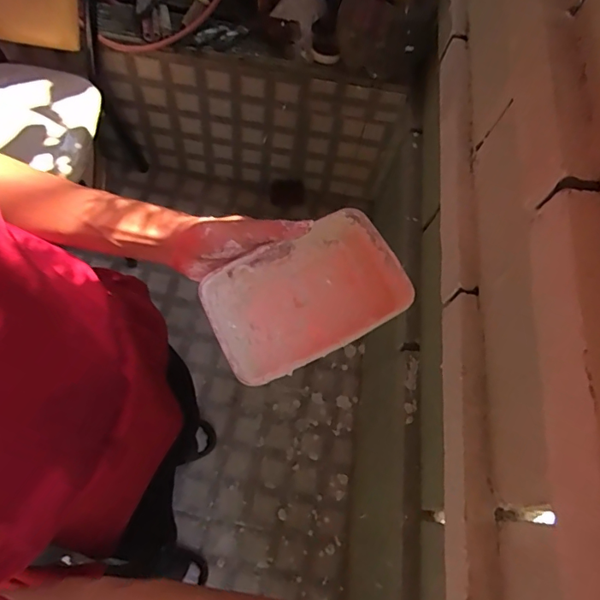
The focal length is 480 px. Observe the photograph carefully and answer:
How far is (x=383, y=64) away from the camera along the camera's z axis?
1.23 m

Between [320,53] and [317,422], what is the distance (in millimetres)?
1049

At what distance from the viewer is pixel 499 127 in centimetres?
80.4

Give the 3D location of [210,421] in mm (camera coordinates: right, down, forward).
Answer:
(-269, 366, 1451)

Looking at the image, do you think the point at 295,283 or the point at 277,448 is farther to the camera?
the point at 277,448

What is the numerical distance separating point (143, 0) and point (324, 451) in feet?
4.36

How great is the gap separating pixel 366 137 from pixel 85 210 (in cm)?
118.9

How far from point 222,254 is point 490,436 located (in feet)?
1.61

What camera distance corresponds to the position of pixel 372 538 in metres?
1.33

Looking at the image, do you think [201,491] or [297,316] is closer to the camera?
[297,316]

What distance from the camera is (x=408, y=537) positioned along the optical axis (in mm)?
895

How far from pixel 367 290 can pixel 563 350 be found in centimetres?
21.0

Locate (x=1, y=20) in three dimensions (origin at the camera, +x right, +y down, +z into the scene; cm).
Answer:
(-70.8, -66.4, 113.9)

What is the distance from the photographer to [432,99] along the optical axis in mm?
1158

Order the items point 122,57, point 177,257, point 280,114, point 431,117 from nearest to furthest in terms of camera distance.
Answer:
point 177,257 → point 431,117 → point 122,57 → point 280,114

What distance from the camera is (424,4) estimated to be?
45.37 inches

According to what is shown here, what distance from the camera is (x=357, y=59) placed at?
123.6 cm

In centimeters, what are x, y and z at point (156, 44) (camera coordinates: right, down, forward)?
(-37.4, -66.7, 125.3)

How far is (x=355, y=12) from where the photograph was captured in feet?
3.73

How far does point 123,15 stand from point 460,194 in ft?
3.25

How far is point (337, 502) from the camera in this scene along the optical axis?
1.39 metres

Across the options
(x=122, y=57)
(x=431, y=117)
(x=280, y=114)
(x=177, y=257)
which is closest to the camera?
(x=177, y=257)

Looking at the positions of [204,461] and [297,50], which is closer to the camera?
[297,50]
